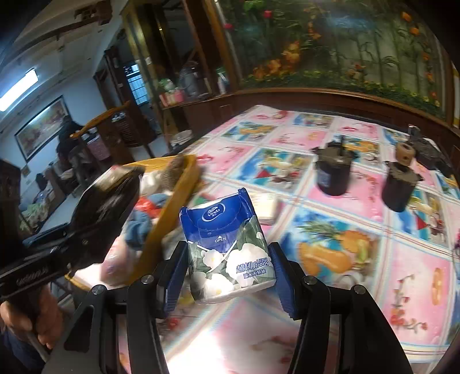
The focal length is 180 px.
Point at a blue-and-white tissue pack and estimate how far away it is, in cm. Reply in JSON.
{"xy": [230, 264], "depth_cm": 10.0}
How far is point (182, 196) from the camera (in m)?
0.298
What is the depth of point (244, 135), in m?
0.483
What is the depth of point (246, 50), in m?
1.079
